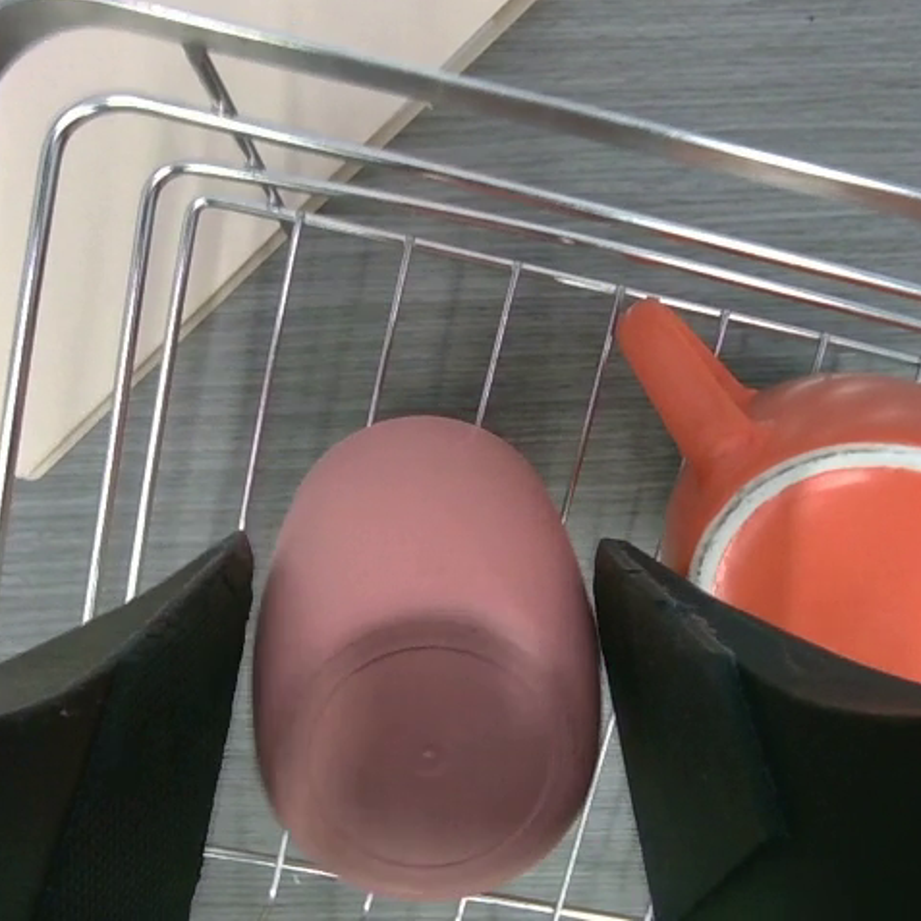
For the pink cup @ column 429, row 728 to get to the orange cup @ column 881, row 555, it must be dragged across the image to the right.
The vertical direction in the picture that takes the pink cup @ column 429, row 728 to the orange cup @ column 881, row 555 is up.
